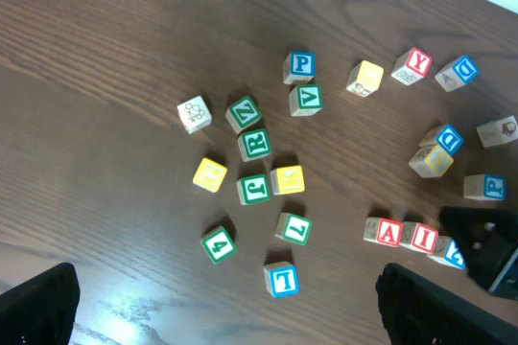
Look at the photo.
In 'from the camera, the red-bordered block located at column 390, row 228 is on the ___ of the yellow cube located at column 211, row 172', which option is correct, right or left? Right
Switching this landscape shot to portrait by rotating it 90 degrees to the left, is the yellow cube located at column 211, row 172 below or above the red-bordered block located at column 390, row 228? Below
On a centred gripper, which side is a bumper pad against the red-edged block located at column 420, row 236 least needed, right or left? Left
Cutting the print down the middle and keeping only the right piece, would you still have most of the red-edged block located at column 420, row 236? Yes
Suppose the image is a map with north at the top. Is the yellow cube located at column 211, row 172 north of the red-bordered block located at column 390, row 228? Yes
